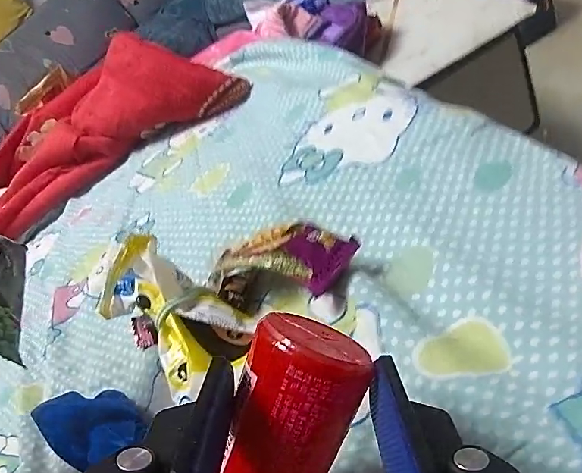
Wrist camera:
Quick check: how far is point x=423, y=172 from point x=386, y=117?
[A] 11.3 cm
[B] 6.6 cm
B

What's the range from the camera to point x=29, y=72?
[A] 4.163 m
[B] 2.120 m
B

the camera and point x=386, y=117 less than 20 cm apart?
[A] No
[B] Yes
A

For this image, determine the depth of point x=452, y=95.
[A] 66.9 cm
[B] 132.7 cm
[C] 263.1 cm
A

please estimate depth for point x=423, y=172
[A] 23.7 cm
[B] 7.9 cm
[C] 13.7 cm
A

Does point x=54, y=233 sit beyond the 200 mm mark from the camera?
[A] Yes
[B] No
A

